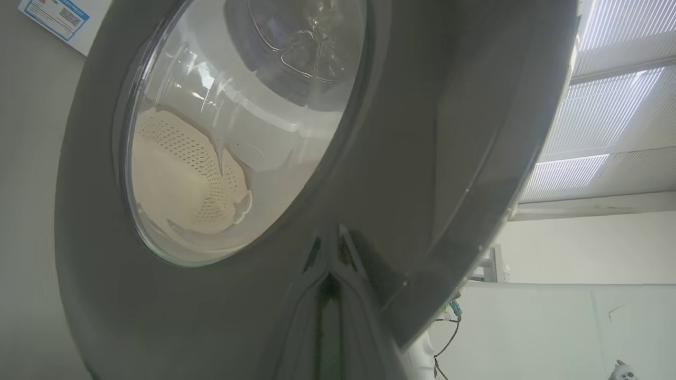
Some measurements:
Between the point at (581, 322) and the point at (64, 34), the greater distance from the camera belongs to the point at (581, 322).
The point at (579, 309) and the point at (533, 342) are 1 foot apart.
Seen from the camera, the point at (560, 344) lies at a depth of 4 feet.
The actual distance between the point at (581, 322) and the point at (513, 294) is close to 1 foot.
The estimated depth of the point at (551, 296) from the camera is 4 feet.
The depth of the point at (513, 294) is 5 feet.
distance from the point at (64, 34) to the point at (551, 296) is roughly 7 feet
